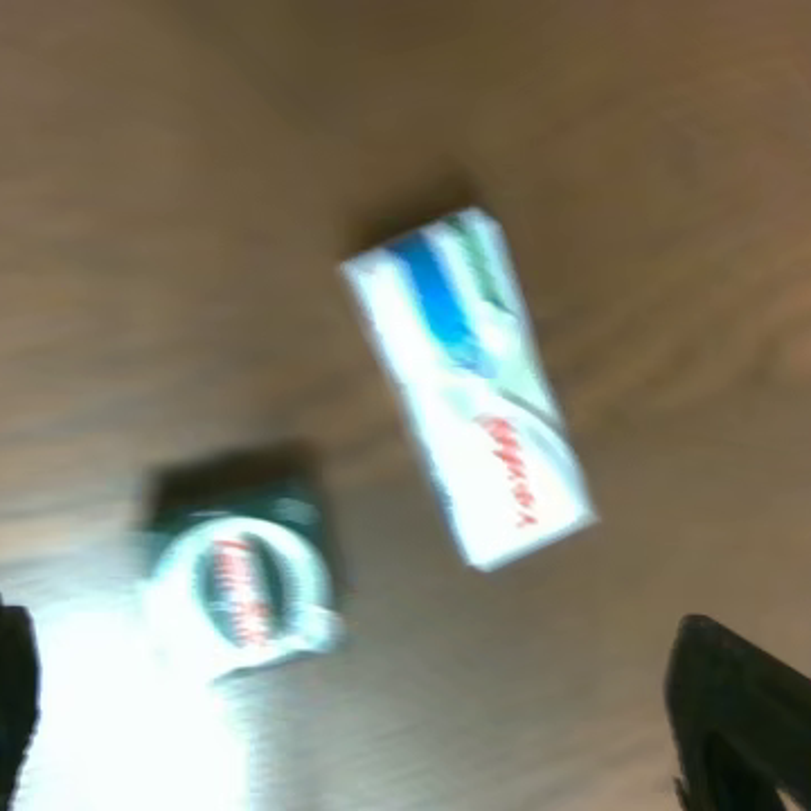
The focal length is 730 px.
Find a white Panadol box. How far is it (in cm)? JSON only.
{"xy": [435, 289], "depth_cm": 24.7}
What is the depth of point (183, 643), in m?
0.26
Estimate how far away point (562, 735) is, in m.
0.32
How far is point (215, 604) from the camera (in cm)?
25.6
